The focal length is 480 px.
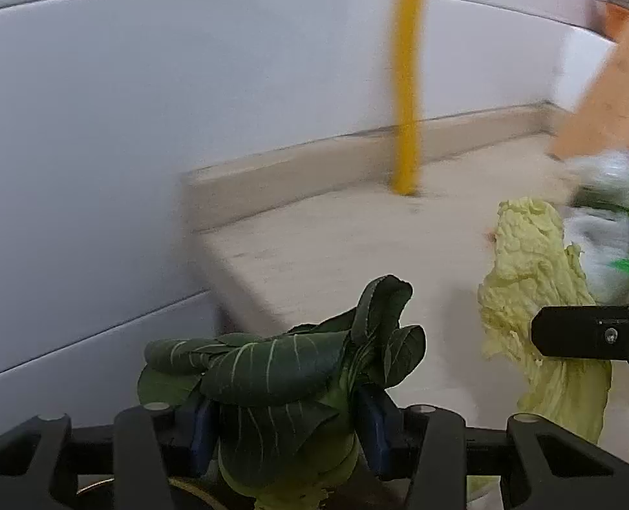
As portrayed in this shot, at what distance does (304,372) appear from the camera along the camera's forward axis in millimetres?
111

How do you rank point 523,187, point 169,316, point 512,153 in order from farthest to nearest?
point 512,153 → point 523,187 → point 169,316

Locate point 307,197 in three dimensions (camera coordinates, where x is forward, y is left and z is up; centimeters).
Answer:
(37.9, 0.5, 4.6)

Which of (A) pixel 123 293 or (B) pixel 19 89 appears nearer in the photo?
(B) pixel 19 89

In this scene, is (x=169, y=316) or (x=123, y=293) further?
(x=169, y=316)

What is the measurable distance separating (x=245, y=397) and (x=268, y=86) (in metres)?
0.26

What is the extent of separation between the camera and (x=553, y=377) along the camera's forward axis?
18.5 cm

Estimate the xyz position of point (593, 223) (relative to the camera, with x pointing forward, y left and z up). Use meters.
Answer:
(0.338, -0.222, 0.027)

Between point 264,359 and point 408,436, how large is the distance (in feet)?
0.13

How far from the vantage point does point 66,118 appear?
0.780 ft

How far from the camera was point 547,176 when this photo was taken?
506 mm

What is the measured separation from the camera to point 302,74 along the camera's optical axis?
1.085ft

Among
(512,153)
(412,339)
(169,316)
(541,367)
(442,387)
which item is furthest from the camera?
(512,153)

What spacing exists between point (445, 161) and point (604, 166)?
0.590 feet

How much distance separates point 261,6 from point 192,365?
0.788ft

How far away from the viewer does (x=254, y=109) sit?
32.1 cm

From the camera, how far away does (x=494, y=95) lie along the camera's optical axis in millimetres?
518

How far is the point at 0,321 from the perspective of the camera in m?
0.27

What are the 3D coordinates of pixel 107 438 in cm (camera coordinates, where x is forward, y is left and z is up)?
(8.5, 4.1, -3.6)

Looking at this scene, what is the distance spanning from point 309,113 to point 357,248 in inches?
4.34

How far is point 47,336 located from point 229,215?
0.16 m

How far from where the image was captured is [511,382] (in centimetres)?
25.9

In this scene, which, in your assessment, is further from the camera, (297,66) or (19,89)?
(297,66)
